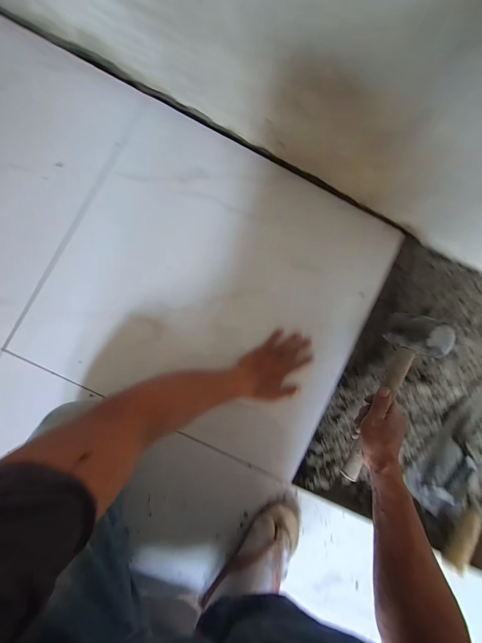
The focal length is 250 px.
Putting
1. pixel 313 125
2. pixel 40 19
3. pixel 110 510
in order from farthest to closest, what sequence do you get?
1. pixel 40 19
2. pixel 313 125
3. pixel 110 510

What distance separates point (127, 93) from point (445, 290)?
77.3 centimetres

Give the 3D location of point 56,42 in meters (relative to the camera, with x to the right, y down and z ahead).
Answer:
(-0.373, -0.562, 0.505)

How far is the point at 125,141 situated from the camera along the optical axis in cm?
50.0

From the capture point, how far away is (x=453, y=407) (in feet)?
1.942

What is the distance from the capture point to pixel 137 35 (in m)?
0.411

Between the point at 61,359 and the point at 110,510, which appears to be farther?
the point at 61,359

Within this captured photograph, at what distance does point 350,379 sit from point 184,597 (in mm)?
530

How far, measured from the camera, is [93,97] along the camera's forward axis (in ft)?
1.623

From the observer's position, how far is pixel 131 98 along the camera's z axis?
506mm

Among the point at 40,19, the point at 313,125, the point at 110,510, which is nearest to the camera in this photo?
the point at 110,510

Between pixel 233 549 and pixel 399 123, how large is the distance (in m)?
0.767

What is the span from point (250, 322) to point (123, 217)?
1.655 ft

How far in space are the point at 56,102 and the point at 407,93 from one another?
24.05 inches

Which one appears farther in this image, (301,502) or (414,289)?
(414,289)

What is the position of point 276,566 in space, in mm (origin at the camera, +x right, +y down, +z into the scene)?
(64, 449, 459)

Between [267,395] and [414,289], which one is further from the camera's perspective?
[414,289]

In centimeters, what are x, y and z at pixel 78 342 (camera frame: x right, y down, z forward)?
(-31.3, 4.1, 48.2)

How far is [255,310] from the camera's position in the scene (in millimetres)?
870

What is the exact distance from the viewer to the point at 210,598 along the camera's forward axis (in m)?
0.471

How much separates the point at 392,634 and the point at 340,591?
290 millimetres

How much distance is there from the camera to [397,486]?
0.354 m

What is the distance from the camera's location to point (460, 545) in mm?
512
